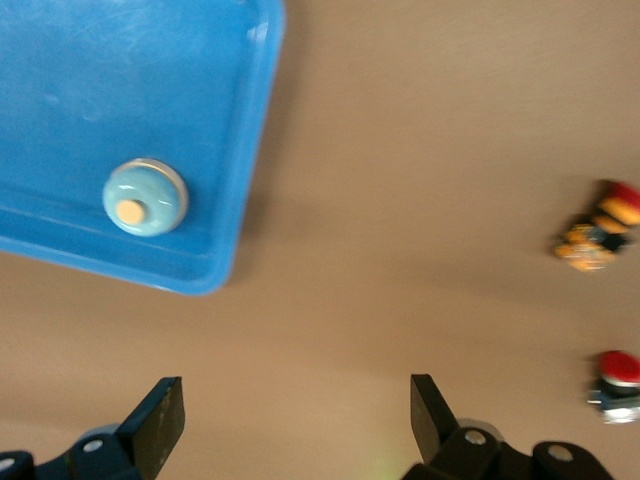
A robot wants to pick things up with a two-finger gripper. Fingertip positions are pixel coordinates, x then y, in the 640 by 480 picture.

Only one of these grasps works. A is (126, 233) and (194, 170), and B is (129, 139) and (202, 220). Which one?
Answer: A

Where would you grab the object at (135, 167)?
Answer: [[111, 154], [185, 233]]

